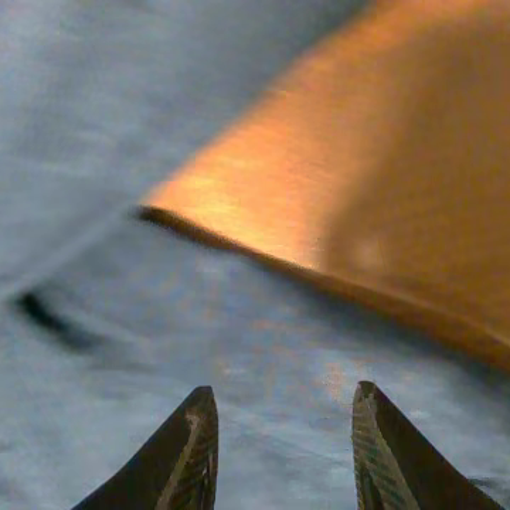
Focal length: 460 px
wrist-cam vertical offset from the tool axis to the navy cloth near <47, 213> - up 13 millimetres
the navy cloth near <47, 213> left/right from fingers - left 89 millimetres
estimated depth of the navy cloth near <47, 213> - 173 millimetres
